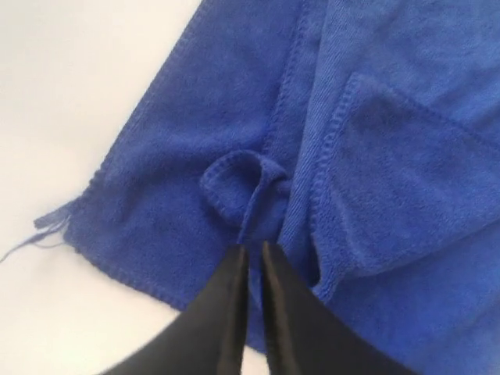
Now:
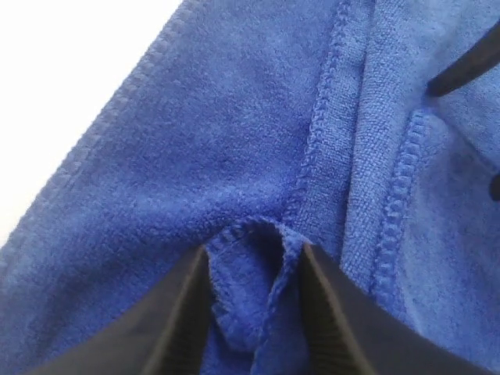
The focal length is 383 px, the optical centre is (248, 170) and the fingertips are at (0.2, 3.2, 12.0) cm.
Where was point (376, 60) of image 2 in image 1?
[325, 38]
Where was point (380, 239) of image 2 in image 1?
[318, 157]
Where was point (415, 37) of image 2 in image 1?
[355, 19]
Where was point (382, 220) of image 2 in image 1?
[321, 146]
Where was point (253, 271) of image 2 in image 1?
[241, 183]
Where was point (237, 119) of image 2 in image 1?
[231, 85]
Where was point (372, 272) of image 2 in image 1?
[311, 177]
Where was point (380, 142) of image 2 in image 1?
[322, 95]
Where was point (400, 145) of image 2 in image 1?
[339, 96]
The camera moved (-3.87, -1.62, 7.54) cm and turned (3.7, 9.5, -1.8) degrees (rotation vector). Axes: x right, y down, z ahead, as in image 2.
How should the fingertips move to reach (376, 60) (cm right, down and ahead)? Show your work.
Match in image 1: (325, 38)
Lens distortion: small
With the camera's turn undone = (325, 38) rotated by (-3.7, -9.5, 1.8) degrees = (263, 69)
Parallax in x = 263 − 376 = -113 px
Pixels from centre = 263 − 248 = 15 px
Depth = (focal length × move right − pixels from centre × move ahead) / parallax = (383 × (-3.87) − 15 × 7.54) / (-113) = (-1482.21 − 113.1) / (-113) = -1595.31 / (-113) = 14.1 cm
Right of the camera = (x − centre x) × depth / focal length = (376 − 248) × 14.1 / 383 = 4.7 cm
Down from the camera = (y − centre y) × depth / focal length = (60 − 170) × 14.1 / 383 = -4.0 cm
From the fingertips = (right, down, depth) − fingertips = (4.7, -4.0, 14.1) − (0.2, 3.2, 12.0) = (4.5, -7.2, 2.1) cm
Between the fingers? no
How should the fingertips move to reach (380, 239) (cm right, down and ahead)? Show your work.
Match in image 1: (318, 157)
Lens distortion: small
With the camera's turn undone = (318, 157) rotated by (-3.7, -9.5, 1.8) degrees = (254, 183)
Parallax in x = 254 − 380 = -126 px
Pixels from centre = 254 − 248 = 6 px
Depth = (focal length × move right − pixels from centre × move ahead) / parallax = (383 × (-3.87) − 6 × 7.54) / (-126) = (-1482.21 − 45.24) / (-126) = -1527.45 / (-126) = 12.1 cm
Right of the camera = (x − centre x) × depth / focal length = (380 − 248) × 12.1 / 383 = 4.2 cm
Down from the camera = (y − centre y) × depth / focal length = (239 − 170) × 12.1 / 383 = 2.2 cm
From the fingertips = (right, down, depth) − fingertips = (4.2, 2.2, 12.1) − (0.2, 3.2, 12.0) = (4.0, -1.0, 0.1) cm
Between the fingers? maybe
